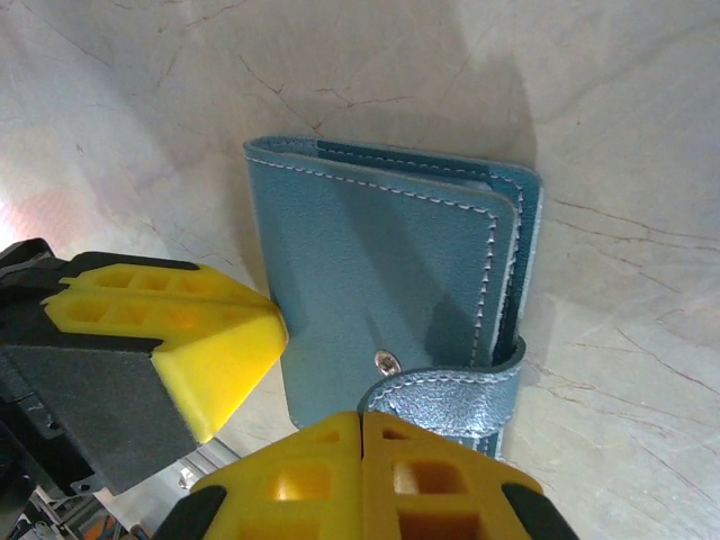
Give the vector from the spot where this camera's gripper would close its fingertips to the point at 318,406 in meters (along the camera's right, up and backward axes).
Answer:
(-0.014, -0.010, -0.056)

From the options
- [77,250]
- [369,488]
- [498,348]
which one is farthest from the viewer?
[77,250]

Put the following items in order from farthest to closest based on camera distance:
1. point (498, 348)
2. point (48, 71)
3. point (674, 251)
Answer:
point (48, 71) → point (498, 348) → point (674, 251)

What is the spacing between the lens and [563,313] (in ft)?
0.33

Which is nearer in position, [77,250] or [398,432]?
[398,432]

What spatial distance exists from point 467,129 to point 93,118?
0.17m

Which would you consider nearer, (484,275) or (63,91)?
(484,275)

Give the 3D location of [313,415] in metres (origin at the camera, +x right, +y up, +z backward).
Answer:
(-0.014, -0.050, -0.153)

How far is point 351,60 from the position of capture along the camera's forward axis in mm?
102

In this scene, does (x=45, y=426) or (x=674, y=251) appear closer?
(x=674, y=251)

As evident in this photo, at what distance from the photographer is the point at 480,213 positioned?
85mm

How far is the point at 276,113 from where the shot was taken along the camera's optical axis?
124 mm

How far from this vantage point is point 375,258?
0.346 feet

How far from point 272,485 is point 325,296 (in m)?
0.06

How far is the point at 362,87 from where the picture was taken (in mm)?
104

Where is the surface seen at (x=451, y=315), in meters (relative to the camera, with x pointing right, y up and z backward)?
(0.022, -0.010, -0.100)

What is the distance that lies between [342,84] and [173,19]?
0.206 ft

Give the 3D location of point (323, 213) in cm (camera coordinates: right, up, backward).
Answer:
(-0.8, 1.4, -10.9)

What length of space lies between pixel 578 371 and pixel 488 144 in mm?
58

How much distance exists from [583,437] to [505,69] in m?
0.09

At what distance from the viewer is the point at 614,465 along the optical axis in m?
0.11

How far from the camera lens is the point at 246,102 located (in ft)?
0.42

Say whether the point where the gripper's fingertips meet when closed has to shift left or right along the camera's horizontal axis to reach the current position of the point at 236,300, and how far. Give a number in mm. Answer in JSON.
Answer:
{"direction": "left", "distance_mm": 38}

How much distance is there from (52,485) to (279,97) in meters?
0.13

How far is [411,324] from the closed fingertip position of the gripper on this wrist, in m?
0.03

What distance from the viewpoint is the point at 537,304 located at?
0.10 meters

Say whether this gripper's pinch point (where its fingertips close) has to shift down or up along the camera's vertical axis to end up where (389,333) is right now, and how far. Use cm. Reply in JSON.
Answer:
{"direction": "up", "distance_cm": 1.9}
